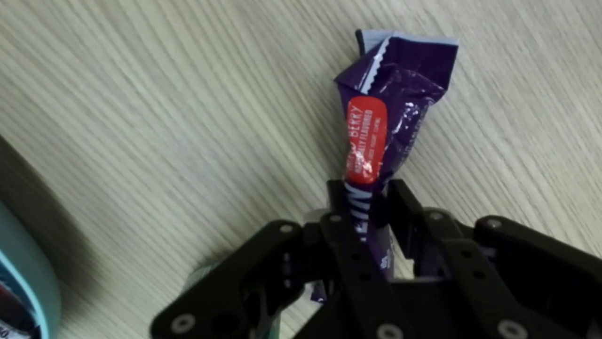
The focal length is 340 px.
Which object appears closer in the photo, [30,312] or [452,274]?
[452,274]

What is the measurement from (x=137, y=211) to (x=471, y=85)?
0.189 metres

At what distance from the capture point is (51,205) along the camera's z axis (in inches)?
7.57

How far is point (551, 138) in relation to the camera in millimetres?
178

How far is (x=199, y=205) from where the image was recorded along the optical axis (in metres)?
0.192

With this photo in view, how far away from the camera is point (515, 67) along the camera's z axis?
0.549 ft

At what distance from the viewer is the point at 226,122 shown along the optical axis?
17.7cm

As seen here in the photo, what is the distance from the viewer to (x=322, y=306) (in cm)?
8.9

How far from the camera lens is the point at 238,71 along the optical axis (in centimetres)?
16.9

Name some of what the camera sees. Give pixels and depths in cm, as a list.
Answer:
- worktop (211,117): 17.6 cm

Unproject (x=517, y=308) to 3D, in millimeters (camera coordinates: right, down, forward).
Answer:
(46, 30, 75)

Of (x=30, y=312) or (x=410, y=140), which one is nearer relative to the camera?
(x=410, y=140)

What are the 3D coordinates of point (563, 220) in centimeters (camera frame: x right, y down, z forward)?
(14.5, 2.8, 19.2)

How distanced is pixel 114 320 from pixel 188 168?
0.377ft

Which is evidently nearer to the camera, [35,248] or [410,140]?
[410,140]

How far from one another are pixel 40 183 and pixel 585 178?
11.59 inches

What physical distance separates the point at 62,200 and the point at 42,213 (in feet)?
0.050

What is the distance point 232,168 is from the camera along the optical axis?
18.5 centimetres
